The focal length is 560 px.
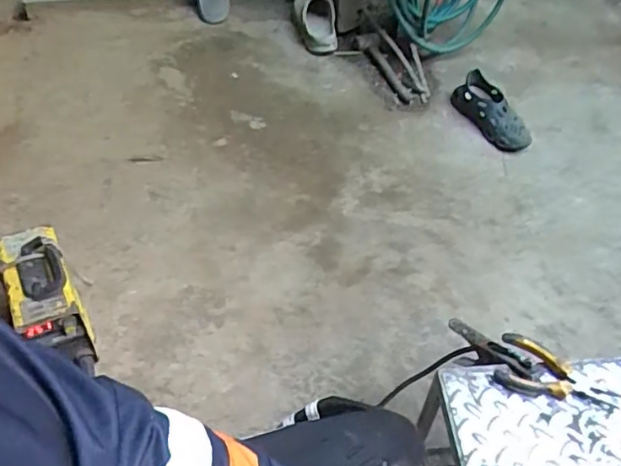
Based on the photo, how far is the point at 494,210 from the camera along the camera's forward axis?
1.317 m

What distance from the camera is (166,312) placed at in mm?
1136

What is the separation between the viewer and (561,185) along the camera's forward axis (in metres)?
1.413

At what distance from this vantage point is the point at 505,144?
58.62 inches

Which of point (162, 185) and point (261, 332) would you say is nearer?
point (261, 332)

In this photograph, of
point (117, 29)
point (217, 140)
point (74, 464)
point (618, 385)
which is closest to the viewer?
point (74, 464)

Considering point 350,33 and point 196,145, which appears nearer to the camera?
point 196,145

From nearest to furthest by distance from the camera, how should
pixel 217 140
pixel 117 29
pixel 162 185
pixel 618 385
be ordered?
pixel 618 385, pixel 162 185, pixel 217 140, pixel 117 29

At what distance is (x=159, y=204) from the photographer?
129.5cm

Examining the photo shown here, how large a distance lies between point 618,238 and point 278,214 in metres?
0.774

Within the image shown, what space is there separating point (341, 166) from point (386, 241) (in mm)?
259

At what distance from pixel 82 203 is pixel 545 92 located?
133.7cm

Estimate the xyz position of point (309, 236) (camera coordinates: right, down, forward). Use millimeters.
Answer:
(-3, 9, 1278)

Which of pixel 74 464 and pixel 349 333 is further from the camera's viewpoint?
pixel 349 333

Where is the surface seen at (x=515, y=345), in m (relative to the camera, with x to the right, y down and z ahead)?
(0.276, 0.151, 0.751)

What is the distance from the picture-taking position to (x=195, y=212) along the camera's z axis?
129.2cm

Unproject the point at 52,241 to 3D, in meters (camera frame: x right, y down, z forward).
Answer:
(-0.458, 0.014, 0.994)

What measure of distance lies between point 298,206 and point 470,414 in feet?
2.415

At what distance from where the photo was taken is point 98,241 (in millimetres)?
1247

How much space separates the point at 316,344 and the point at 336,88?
82.1 centimetres

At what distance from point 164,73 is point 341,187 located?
618 mm

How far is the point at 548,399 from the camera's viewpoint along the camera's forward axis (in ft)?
2.303

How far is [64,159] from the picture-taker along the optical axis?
1.380m
